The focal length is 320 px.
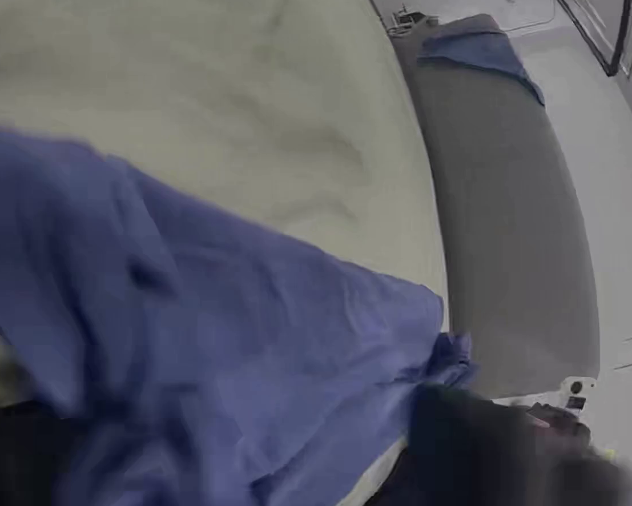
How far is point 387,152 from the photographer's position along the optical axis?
19.88 inches

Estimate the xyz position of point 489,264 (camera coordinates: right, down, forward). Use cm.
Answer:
(55.2, 4.1, 95.2)

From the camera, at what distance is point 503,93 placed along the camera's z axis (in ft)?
3.307

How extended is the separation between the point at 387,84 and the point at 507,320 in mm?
749

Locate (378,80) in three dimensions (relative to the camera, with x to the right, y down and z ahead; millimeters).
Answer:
(140, -345, 601)

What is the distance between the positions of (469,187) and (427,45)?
0.647 m

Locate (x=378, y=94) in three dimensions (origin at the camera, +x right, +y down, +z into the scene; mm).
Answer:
(125, -287, 551)

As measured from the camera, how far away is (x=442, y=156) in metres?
1.095

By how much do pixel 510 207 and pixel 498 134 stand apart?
0.268 metres

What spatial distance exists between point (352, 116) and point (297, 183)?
19.4 centimetres

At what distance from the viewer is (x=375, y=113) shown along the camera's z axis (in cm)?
48.1

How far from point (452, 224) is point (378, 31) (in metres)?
0.701

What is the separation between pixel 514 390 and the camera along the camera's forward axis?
83.1cm

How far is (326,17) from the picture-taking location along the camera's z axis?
0.379 metres

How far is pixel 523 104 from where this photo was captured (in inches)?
38.10

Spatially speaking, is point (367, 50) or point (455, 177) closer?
point (367, 50)

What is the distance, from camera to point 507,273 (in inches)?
36.18

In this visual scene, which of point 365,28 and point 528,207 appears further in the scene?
point 528,207

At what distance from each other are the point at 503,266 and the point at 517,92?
0.641 metres

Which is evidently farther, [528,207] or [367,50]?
[528,207]

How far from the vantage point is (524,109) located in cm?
96.4
